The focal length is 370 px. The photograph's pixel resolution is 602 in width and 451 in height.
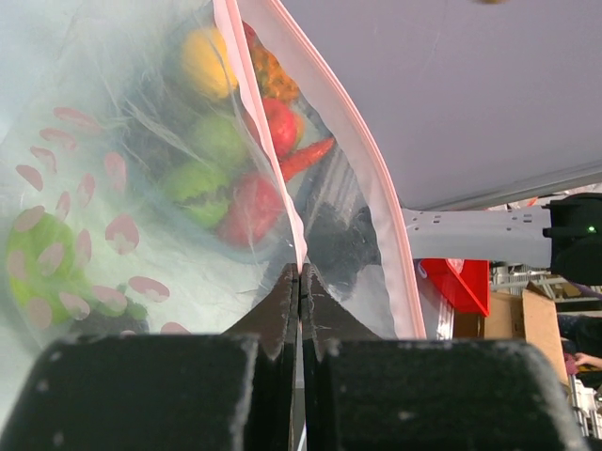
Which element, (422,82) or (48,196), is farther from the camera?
(422,82)

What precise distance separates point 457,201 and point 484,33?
39.9 centimetres

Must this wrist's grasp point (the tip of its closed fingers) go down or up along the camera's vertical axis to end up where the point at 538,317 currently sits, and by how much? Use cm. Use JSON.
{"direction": "down", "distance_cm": 29.8}

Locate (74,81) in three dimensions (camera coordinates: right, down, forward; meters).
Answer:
(-0.244, -0.150, 0.397)

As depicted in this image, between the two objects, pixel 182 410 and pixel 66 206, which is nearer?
pixel 182 410

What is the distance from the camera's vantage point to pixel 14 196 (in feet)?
1.09

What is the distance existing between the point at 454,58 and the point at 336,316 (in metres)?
0.65

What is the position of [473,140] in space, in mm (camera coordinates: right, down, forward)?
(344, -160, 731)

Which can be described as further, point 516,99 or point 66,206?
point 516,99

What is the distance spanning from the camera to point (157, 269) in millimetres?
421

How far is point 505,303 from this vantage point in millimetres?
1258

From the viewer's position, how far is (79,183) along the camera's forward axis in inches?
15.02

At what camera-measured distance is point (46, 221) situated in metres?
0.35

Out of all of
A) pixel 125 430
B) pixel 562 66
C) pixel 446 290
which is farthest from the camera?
pixel 446 290

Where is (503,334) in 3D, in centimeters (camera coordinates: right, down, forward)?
(65.7, 37.3, 117.7)

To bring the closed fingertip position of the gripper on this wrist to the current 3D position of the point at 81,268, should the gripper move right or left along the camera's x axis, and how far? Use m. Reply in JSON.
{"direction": "left", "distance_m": 0.217}

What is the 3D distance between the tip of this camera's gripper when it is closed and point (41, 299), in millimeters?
300

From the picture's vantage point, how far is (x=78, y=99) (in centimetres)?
39.6

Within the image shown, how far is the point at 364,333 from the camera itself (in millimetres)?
81

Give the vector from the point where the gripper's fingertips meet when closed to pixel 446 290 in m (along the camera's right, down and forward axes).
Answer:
(0.374, 0.163, 0.790)

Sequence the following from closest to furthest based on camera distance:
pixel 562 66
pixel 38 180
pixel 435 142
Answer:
pixel 38 180 → pixel 562 66 → pixel 435 142

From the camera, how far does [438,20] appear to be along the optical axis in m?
0.58

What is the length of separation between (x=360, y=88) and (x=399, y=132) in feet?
0.41

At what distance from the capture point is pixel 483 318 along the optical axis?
49.34 inches

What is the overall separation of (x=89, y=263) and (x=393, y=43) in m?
0.57

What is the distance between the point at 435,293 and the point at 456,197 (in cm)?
24.9

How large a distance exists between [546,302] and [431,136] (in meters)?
0.87
